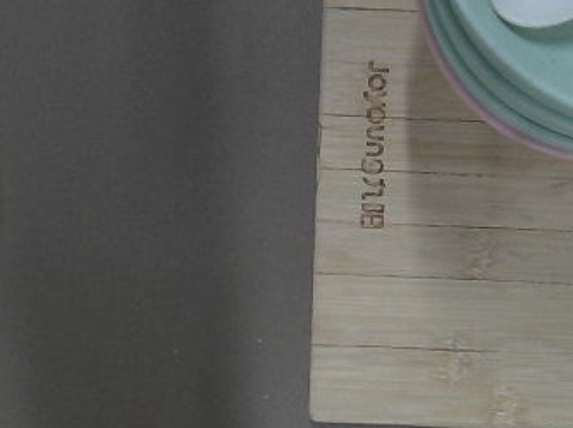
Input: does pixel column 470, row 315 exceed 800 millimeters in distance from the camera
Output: No.
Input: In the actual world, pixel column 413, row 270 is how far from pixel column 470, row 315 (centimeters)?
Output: ~3.1 centimeters.
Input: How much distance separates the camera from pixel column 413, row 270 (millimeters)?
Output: ~336 millimeters.
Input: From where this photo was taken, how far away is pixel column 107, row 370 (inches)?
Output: ~13.9 inches.
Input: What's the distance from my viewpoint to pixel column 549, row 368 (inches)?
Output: ~13.1 inches.
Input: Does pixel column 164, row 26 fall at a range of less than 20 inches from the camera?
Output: Yes.
